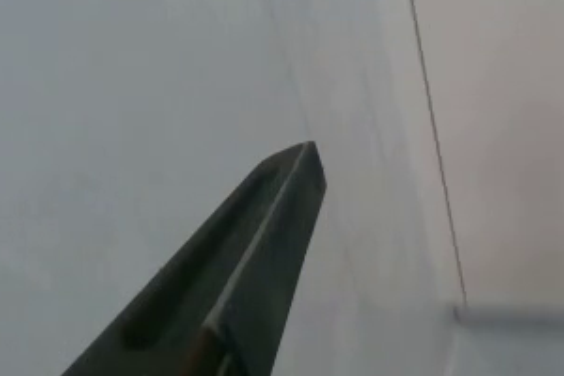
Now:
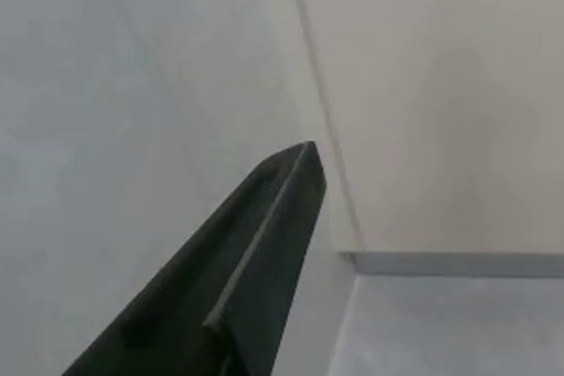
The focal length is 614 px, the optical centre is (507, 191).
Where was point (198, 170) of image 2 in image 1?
[336, 232]
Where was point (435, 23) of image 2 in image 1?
[547, 95]
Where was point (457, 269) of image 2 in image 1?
[555, 329]
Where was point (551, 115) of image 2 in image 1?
out of view
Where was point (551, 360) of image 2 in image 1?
out of view
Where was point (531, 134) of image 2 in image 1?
out of view
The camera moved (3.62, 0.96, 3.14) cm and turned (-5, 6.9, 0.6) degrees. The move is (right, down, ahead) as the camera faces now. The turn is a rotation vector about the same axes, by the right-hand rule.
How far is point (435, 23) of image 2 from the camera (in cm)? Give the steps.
Same point in image 1: (547, 95)
Lens distortion: small
With the camera's turn undone = (547, 95) rotated by (5, -6.9, -0.6) degrees = (472, 39)
Shift in x = 472 - 435 = 37 px
Pixels from centre = 472 - 507 = -35 px
Depth = (focal length × move right - pixels from centre × move ahead) / shift = (614 × 3.62 - (-35) × 3.14) / 37 = (2222.68 - (-109.9)) / 37 = 2332.58 / 37 = 63.0 cm
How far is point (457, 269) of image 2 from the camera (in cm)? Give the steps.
Same point in image 1: (555, 329)
Lens distortion: small
With the camera's turn undone = (555, 329) rotated by (5, -6.9, -0.6) degrees = (482, 273)
Shift in x = 482 - 457 = 25 px
Pixels from centre = 482 - 507 = -25 px
Depth = (focal length × move right - pixels from centre × move ahead) / shift = (614 × 3.62 - (-25) × 3.14) / 25 = (2222.68 - (-78.5)) / 25 = 2301.18 / 25 = 92.0 cm
